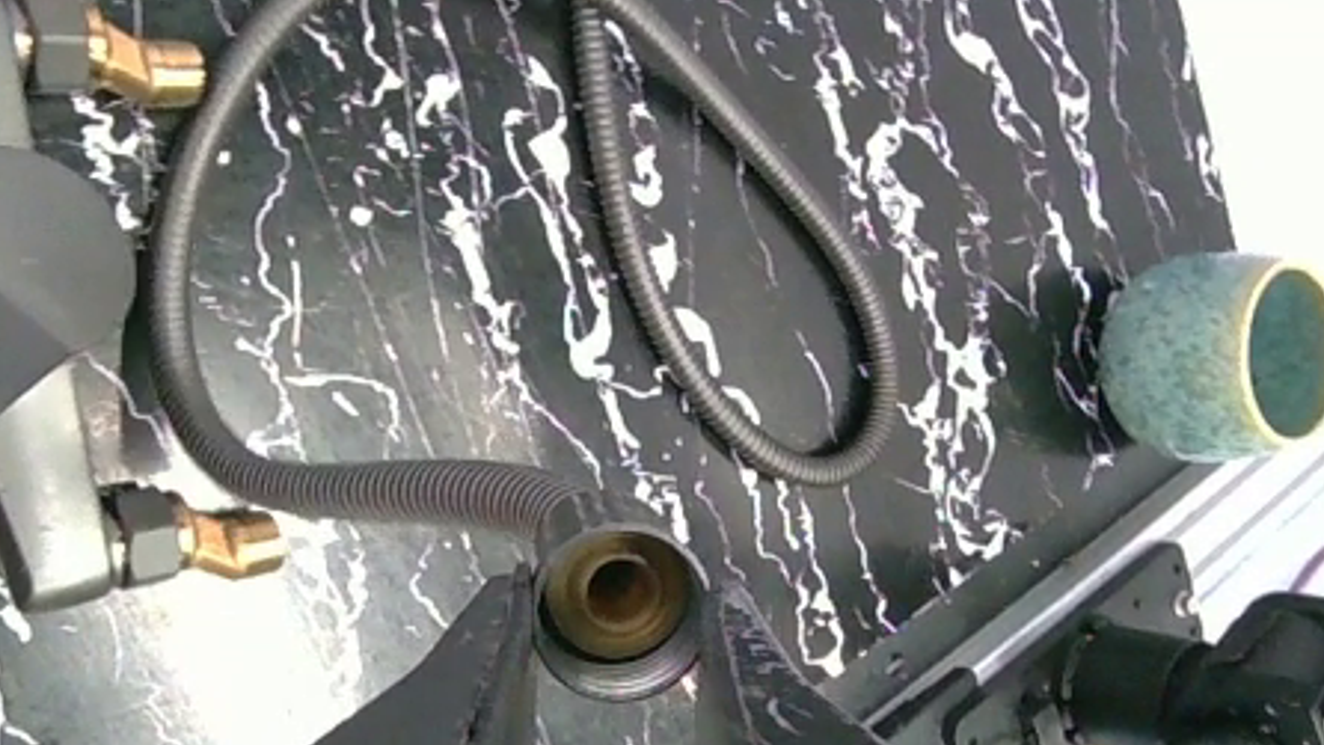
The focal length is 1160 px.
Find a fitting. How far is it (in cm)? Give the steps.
Pixel: (618, 592)
Endpoints: (620, 500), (620, 701)
Size in pixels = 701 - 500 = 201 px
Real size ≈ 2.5 cm
Distance from the camera = focal length · real size / size in pixels = 1160 · 2.5 / 201 = 14.4 cm
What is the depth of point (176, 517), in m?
0.34
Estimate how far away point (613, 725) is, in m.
0.46
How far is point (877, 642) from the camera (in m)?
0.53
